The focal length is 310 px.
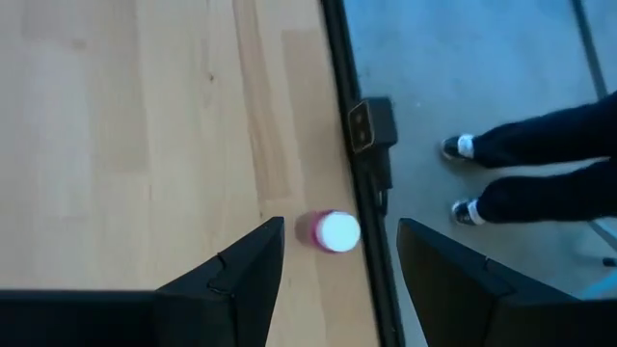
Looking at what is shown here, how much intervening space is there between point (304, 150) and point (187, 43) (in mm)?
159

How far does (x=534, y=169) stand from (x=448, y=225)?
0.498m

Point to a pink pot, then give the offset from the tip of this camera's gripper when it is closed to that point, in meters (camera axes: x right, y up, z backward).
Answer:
[330, 231], offset (0.003, -0.018, -0.103)

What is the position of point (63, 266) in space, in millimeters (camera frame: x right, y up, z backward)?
(-208, -75, -259)

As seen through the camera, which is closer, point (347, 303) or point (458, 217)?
point (347, 303)

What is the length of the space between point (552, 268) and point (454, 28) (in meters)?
1.145

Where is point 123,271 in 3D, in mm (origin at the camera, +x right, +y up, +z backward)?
(-163, -82, -268)

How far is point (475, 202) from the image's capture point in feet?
3.974

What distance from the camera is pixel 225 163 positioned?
301 mm

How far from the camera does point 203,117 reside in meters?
0.303

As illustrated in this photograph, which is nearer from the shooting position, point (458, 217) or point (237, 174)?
point (237, 174)

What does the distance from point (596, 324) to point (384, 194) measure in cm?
26.4

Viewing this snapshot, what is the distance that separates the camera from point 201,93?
30.7 cm

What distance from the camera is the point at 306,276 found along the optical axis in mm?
301

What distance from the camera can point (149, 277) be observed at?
0.272m

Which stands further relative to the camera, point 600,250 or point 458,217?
point 600,250

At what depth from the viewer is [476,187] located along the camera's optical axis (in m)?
1.309

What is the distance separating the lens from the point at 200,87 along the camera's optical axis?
0.307 metres
